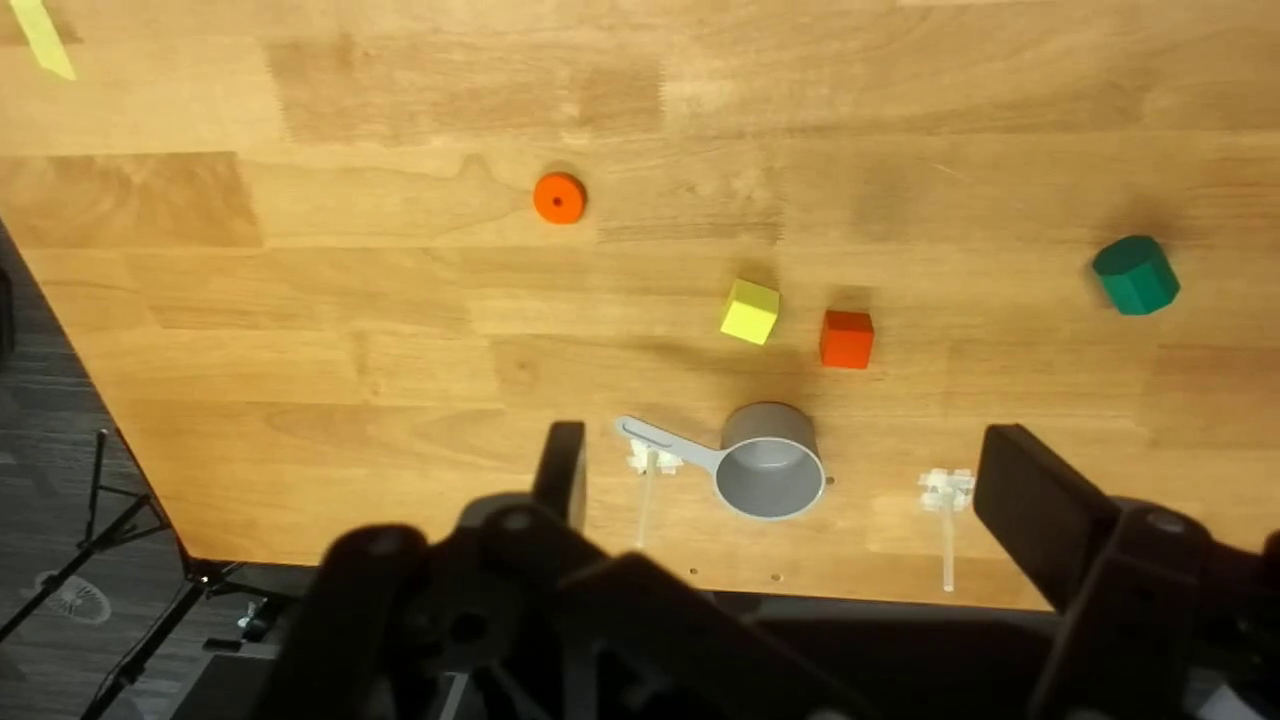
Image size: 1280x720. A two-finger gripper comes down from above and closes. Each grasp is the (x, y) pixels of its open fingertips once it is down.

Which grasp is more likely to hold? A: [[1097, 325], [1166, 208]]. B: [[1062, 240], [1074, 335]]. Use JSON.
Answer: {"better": "A", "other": "misses"}

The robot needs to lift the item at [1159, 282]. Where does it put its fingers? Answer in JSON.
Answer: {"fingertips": [[1081, 289], [1175, 247]]}

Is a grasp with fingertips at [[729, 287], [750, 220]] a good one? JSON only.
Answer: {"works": false, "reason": "finger_hits_object"}

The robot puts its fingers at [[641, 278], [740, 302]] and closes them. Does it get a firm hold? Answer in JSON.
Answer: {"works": false, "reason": "finger_hits_object"}

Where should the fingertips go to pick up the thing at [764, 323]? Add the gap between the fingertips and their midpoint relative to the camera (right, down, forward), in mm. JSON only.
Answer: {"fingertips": [[713, 295], [784, 317]], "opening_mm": 56, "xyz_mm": [79, -43, 550]}

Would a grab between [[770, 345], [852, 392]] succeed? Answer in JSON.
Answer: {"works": false, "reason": "misses"}

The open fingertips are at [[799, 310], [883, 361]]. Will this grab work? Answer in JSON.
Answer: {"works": true}

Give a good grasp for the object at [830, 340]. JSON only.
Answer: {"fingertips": [[806, 332], [879, 336]]}

